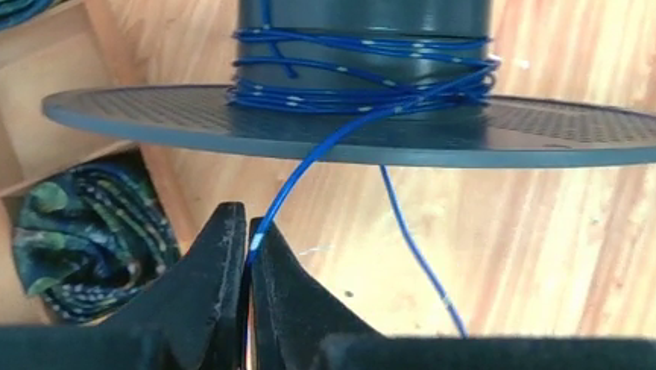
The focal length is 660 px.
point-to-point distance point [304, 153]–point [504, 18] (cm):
32.1
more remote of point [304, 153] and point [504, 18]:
point [504, 18]
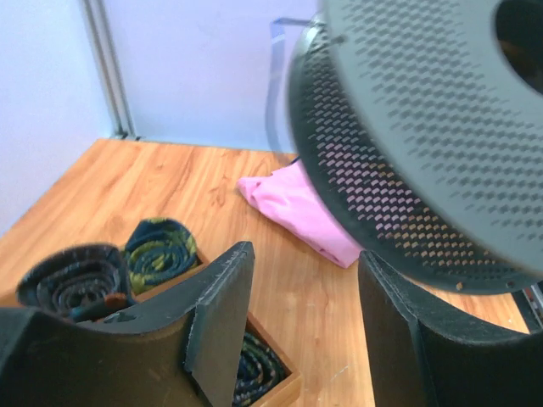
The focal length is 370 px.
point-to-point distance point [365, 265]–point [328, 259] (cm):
39.2
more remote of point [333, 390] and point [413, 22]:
point [333, 390]
